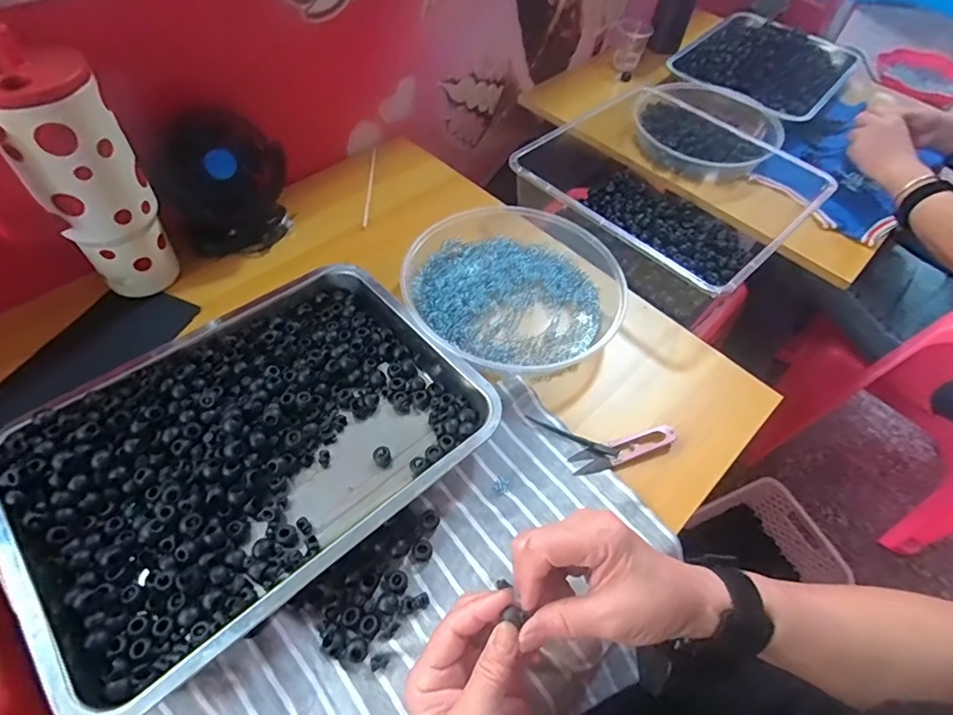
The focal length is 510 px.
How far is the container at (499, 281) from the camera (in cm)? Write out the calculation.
Endpoints: (401, 291), (628, 291)
Actual size ≈ 24.2 cm
Apparent size = 628 − 401 = 227 px
Depth = focal length × actual size / apparent size = 510 × 24.2 / 227 = 54.4 cm
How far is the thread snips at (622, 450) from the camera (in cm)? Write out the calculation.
Endpoints: (570, 462), (674, 431)
Actual size ≈ 9.8 cm
Apparent size = √((674 − 570)² + (462 − 431)²) = 109 px
Depth = focal length × actual size / apparent size = 510 × 9.8 / 109 = 45.9 cm
